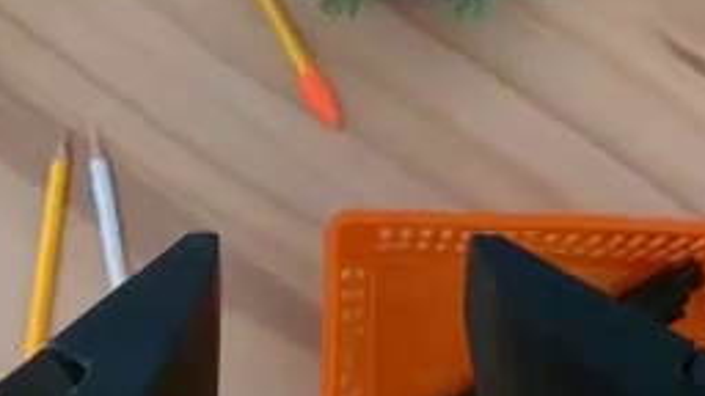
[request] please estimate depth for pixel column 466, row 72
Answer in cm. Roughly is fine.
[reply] 36cm
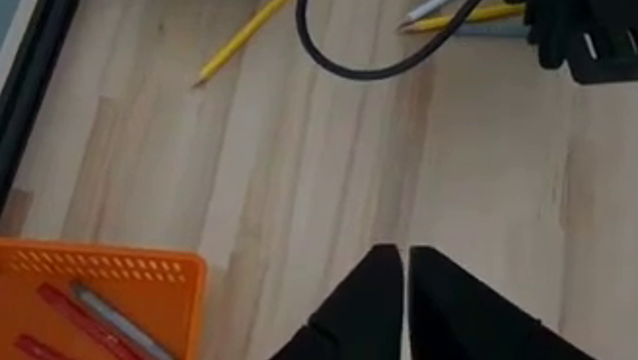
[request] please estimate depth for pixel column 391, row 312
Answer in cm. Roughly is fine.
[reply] 8cm
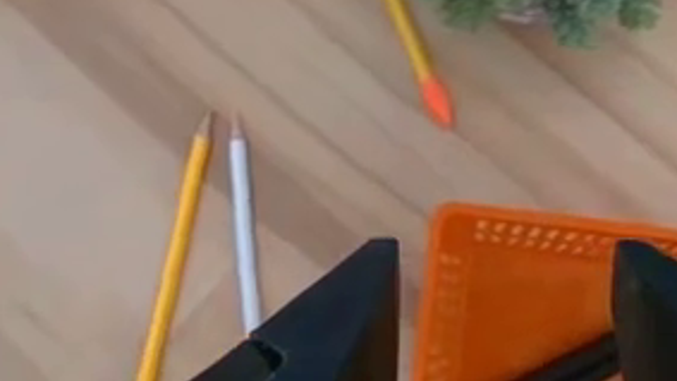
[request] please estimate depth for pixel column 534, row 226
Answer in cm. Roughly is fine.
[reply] 30cm
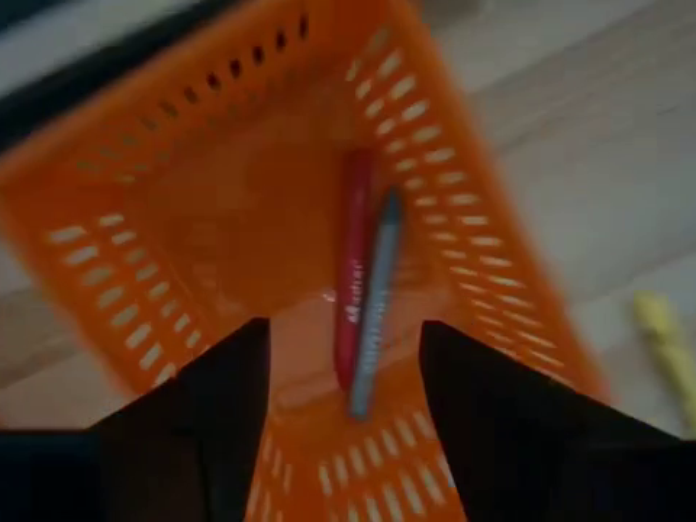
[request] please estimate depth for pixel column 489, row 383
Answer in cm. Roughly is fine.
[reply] 8cm
